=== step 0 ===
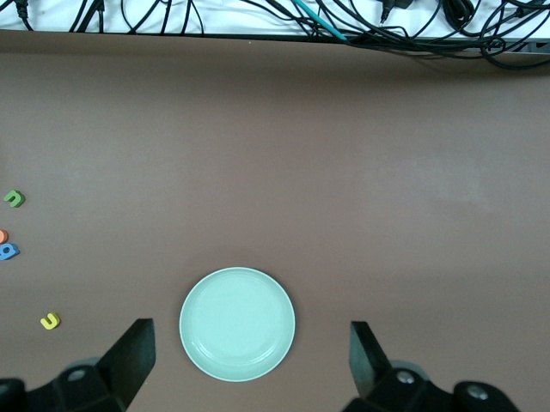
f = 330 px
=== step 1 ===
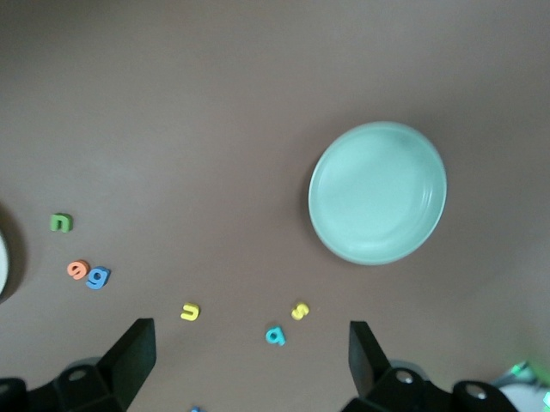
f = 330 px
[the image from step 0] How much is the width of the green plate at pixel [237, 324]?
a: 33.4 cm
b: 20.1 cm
b: 20.1 cm

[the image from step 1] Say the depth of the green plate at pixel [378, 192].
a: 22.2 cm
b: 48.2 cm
b: 48.2 cm

